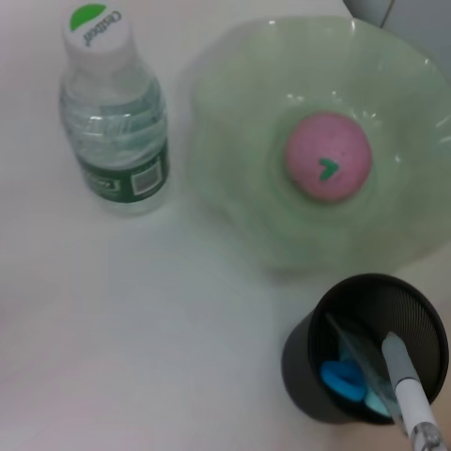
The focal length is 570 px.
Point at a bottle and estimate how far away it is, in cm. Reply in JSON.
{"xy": [114, 116], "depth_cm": 31.3}
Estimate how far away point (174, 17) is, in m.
0.49
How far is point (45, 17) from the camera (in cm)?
46.9
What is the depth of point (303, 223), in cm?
44.7
